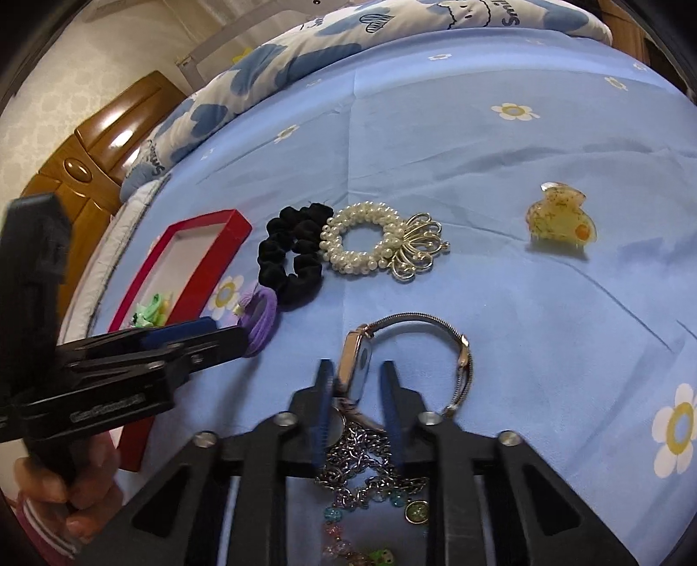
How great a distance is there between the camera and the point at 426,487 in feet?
0.298

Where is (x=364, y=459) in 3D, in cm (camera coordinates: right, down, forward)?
(0.5, 7.4, 10.7)

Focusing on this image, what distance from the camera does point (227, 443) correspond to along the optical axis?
0.069 meters

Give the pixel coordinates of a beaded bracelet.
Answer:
[349, 536]

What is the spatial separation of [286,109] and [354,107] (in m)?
0.235

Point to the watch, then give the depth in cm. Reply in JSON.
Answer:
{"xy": [362, 362], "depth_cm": 12.3}

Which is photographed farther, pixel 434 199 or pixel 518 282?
pixel 434 199

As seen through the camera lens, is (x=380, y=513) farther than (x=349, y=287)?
No

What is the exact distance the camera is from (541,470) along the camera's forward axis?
0.048m

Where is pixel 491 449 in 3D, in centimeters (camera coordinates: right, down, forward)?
(4.2, 4.6, 6.4)

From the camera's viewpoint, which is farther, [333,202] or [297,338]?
[333,202]

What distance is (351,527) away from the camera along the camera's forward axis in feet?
0.297

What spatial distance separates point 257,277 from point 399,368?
0.457 feet

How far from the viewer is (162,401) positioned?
78 millimetres

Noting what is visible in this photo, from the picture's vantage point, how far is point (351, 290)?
164 millimetres

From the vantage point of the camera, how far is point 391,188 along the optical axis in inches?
7.70

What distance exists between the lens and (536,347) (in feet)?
0.333

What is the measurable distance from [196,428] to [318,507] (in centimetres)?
11.2

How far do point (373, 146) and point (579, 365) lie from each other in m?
0.249
